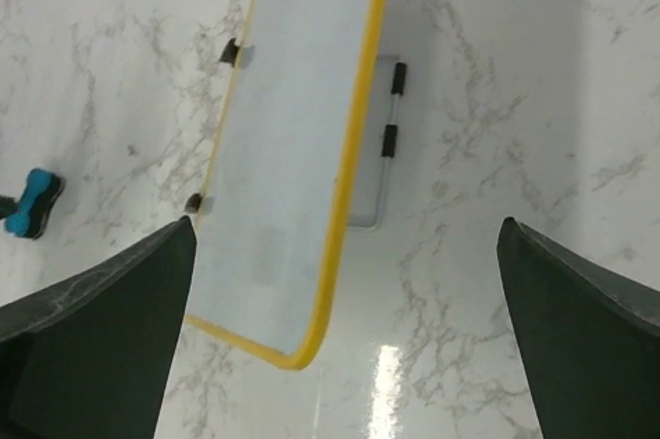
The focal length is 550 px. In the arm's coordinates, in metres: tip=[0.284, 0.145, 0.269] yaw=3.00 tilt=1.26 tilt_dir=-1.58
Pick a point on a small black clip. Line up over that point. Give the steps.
Small black clip: at (231, 53)
Going straight down, the gripper lands at: (496, 314)
Offset right in the image ≈ -0.211 m
Offset up in the image ≈ 0.239 m
Image right, in the arm's axes = (cos(yaw), sin(yaw)) = (cos(3.00), sin(3.00)) = (-0.990, 0.141)
Image up, in the arm's axes = (-sin(yaw), cos(yaw)) = (-0.141, -0.990)
Move = offset right * image right + offset up * image up = -0.211 * (-0.990, 0.141) + 0.239 * (-0.141, -0.990) = (0.175, -0.266) m
New position = tip + move = (0.284, 0.145) + (0.175, -0.266) = (0.459, -0.121) m
Length of the move = sqrt(0.175^2 + (-0.266)^2) = 0.318 m
Lined up before moving (within 0.02 m)? 0.318 >= 0.02, so no
